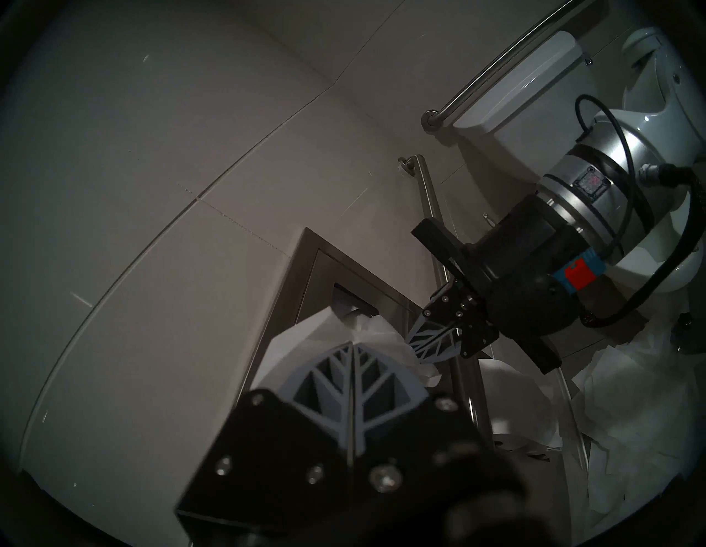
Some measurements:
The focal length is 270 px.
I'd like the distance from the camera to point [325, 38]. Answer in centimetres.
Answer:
81.2 centimetres.
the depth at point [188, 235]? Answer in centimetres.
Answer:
24.1 centimetres.
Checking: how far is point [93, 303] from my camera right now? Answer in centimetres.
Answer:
16.0 centimetres.
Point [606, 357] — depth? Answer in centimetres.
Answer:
73.7 centimetres.
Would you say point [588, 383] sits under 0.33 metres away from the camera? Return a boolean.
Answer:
False
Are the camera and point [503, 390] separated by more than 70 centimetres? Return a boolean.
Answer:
False
